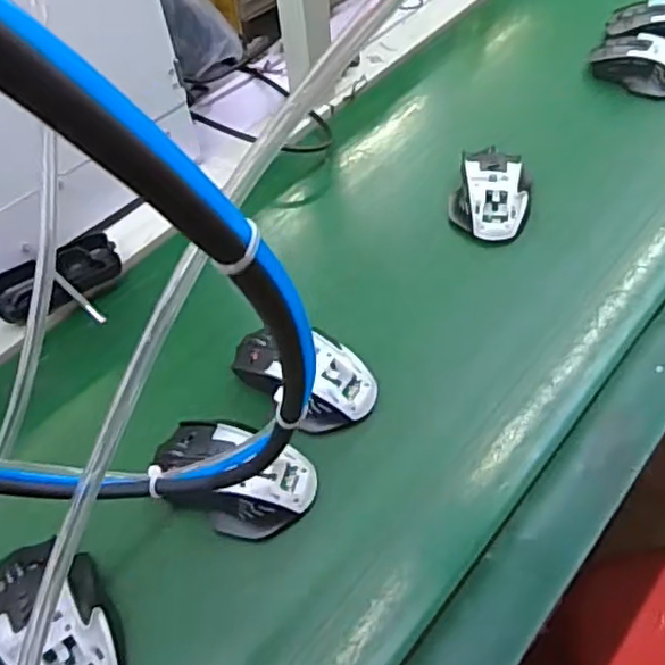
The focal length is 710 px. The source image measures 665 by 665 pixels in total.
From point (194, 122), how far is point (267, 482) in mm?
392

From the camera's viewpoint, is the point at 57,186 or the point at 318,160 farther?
the point at 318,160

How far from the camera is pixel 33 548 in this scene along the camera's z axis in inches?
18.89

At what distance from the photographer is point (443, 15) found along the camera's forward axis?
89.6 centimetres

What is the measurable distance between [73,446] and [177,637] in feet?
0.616

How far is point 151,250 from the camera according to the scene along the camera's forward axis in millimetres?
653

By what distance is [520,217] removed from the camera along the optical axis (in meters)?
0.646

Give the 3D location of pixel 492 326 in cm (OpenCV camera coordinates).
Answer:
(14.2, -0.5, 62.5)

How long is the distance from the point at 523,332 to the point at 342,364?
17.4 cm

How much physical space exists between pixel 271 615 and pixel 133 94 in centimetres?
45.3

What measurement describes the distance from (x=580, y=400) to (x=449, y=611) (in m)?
0.191

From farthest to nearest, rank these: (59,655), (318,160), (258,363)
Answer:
1. (318,160)
2. (258,363)
3. (59,655)

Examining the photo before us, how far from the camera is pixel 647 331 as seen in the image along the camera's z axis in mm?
569

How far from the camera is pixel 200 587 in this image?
1.571ft

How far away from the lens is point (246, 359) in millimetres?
567

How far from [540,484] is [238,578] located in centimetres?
21.9

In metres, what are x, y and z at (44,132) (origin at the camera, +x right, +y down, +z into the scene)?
(-0.240, -0.167, 0.591)

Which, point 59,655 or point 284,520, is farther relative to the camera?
point 284,520

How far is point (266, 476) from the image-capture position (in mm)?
493

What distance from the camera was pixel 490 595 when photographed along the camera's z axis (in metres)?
0.451

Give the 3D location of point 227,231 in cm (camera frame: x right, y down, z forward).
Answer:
(-2.2, -2.1, 14.8)

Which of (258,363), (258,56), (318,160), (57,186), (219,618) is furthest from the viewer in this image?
(258,56)

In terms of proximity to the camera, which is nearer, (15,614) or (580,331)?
(15,614)
